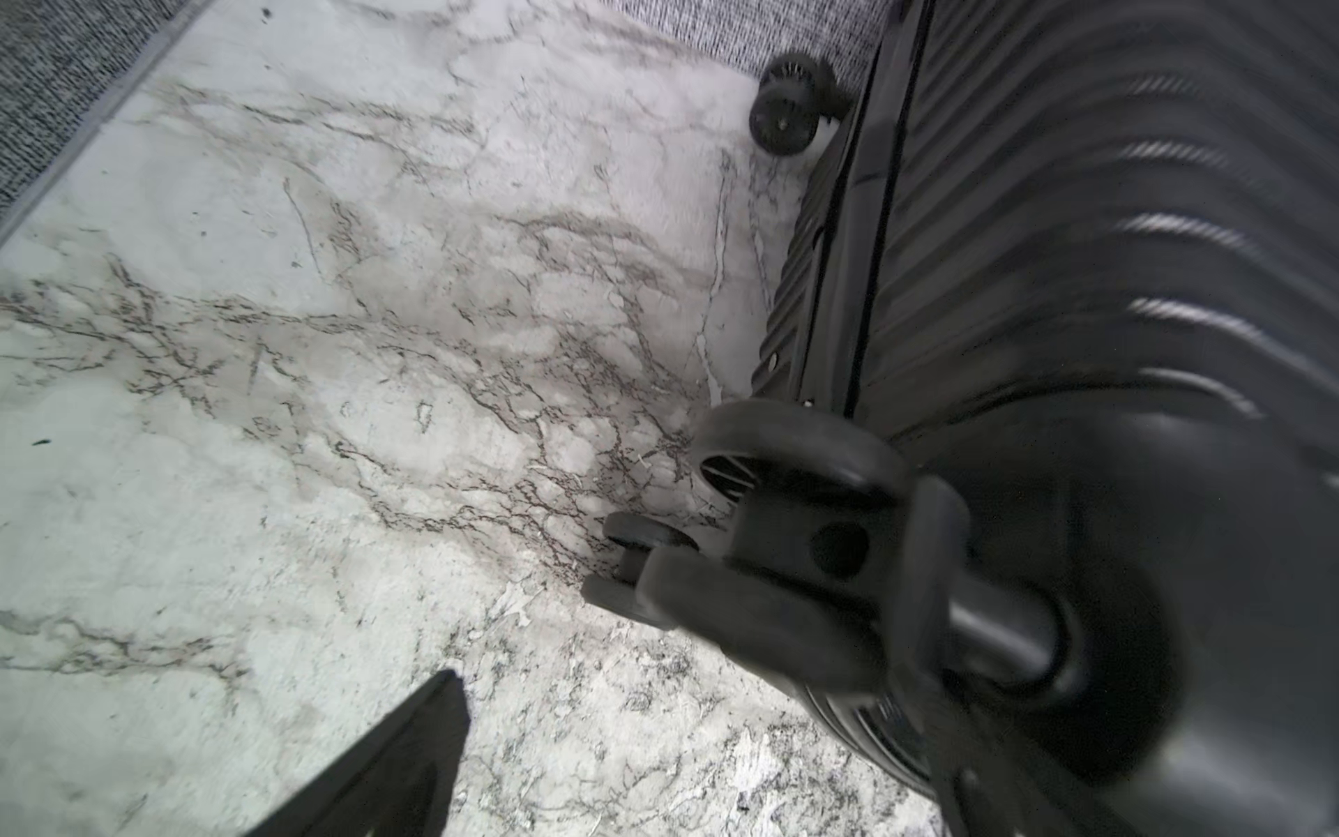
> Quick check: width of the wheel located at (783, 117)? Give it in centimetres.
I'd estimate 5.0 centimetres.
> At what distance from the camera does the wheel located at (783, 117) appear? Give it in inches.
The depth is 13.3 inches.
